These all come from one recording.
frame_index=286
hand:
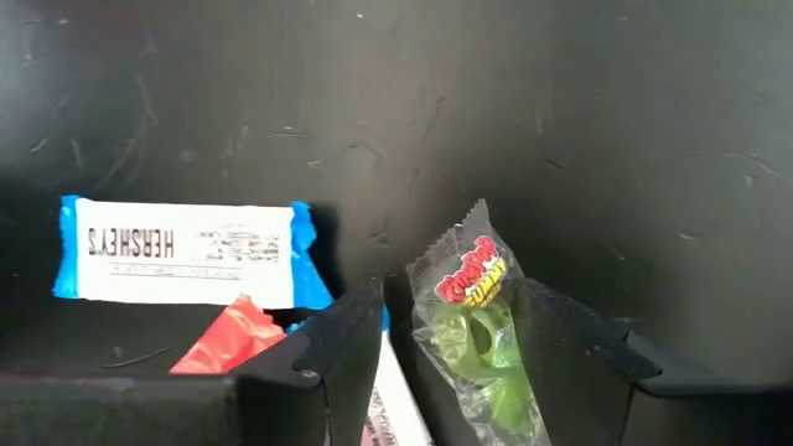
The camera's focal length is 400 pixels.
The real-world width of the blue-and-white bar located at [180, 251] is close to 3.2 centimetres.
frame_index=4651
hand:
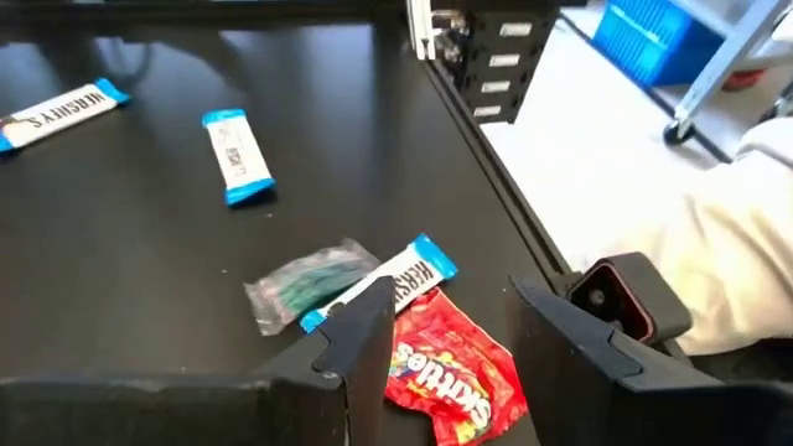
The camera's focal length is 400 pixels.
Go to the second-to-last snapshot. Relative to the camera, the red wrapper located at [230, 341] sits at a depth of 12.1 centimetres.
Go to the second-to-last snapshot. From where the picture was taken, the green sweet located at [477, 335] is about 11.0 centimetres away.
